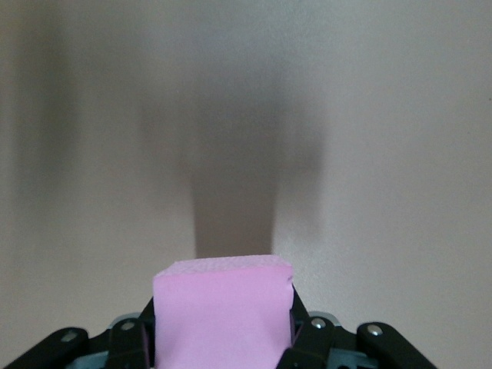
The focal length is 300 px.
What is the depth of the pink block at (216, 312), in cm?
12.0
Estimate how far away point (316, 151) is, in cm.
23.6
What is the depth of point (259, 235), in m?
0.241
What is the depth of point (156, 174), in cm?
24.5
